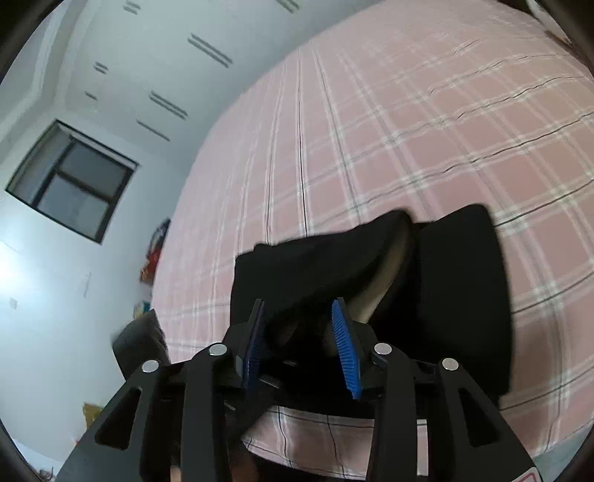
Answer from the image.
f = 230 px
Looking through the camera, the point at (x=199, y=147) is about 2274 mm away.
The depth gap between the point at (x=402, y=113) and the farther point at (x=351, y=139) is 54 mm.
The point at (x=356, y=347) sits 78 mm from the camera.
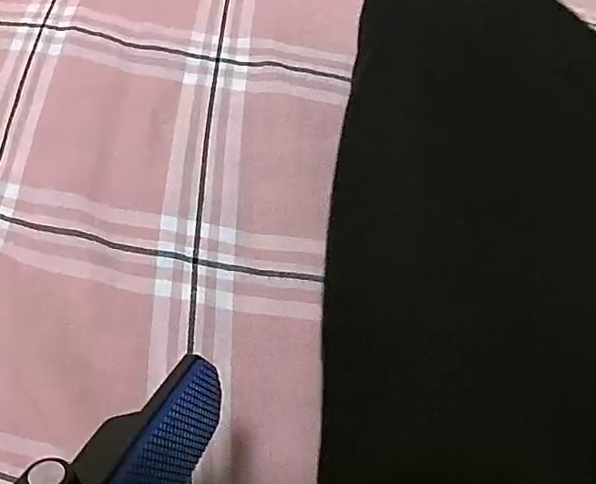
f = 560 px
Looking through the camera, the point at (x=433, y=465) is about 132 mm away.
The depth gap between the point at (x=107, y=174) and the farther point at (x=342, y=79) is 28 mm.
The point at (x=204, y=231) sits 170 mm from the camera.
